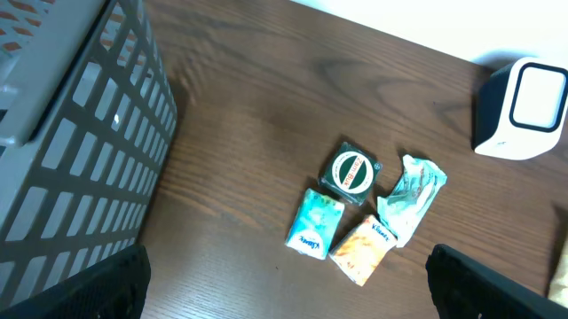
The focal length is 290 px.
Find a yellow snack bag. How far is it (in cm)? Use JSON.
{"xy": [358, 255], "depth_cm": 35.1}
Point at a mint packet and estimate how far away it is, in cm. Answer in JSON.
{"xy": [320, 211], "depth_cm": 35.7}
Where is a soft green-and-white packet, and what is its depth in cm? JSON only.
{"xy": [401, 208], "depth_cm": 36.2}
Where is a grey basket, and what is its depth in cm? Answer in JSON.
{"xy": [90, 110], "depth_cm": 16.2}
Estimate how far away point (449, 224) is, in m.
0.40
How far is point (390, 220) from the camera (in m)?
0.37
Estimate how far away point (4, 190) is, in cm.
11.9
